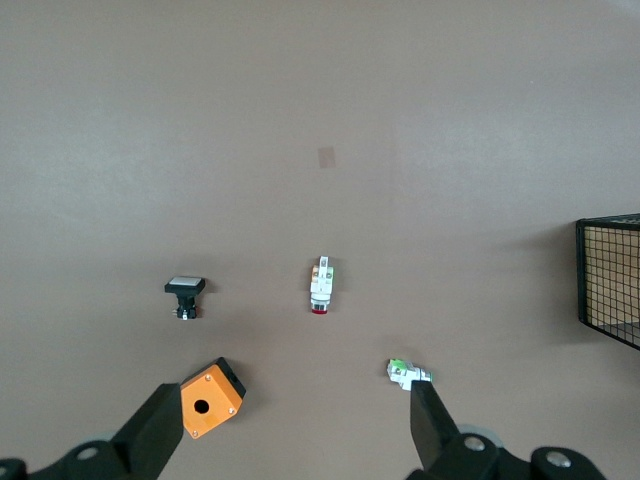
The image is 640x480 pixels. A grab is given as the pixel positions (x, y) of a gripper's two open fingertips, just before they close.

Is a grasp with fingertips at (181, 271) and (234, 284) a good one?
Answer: No

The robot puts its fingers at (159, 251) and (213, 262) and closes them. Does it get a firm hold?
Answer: No

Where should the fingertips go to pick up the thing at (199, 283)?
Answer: [[160, 295], [216, 292]]

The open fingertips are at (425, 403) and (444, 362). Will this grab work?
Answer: No

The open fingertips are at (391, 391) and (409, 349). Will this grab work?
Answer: Yes

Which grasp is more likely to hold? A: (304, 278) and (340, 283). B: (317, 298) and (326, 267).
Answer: A

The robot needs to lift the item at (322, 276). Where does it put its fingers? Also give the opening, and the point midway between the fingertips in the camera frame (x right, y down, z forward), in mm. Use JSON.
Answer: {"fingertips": [[305, 281], [338, 283]], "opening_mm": 49, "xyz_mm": [-2, 57, 577]}

